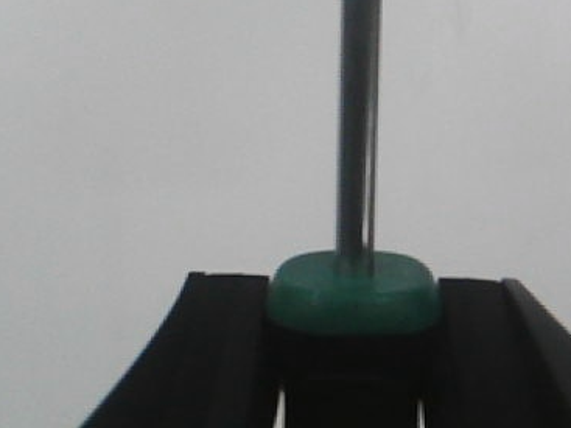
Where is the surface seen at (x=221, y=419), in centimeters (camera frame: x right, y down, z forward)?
(-0.6, 2.1, 8.5)

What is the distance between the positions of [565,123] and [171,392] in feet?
0.759

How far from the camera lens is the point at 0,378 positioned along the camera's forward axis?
0.294 metres

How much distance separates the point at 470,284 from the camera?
0.113m

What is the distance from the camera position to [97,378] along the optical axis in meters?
0.291

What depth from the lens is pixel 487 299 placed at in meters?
0.109

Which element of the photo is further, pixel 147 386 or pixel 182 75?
pixel 182 75

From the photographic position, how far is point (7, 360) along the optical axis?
11.58 inches

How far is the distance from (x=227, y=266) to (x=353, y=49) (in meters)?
0.190

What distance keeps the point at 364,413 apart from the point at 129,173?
20.6 centimetres

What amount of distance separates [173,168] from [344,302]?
7.80 inches

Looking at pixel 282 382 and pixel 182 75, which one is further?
pixel 182 75

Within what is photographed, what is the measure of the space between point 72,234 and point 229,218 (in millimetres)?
57

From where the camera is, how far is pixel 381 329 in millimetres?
102

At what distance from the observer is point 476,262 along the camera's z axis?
28.3cm

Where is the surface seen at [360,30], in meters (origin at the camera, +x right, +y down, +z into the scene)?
(0.010, -0.026, 0.107)

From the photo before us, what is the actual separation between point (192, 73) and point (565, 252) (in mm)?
155

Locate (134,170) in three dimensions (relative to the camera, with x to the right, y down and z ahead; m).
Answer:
(-0.056, -0.017, 0.294)

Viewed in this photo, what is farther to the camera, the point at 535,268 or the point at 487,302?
the point at 535,268

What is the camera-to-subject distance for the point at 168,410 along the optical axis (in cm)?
8.7

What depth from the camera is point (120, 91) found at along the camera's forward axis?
296 mm
